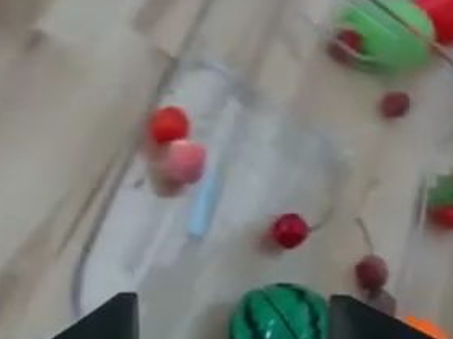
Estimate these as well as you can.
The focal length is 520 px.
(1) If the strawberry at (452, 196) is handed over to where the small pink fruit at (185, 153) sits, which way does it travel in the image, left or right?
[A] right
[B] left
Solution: B
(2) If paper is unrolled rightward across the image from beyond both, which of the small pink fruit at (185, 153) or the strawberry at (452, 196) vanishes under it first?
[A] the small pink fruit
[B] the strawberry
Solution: A
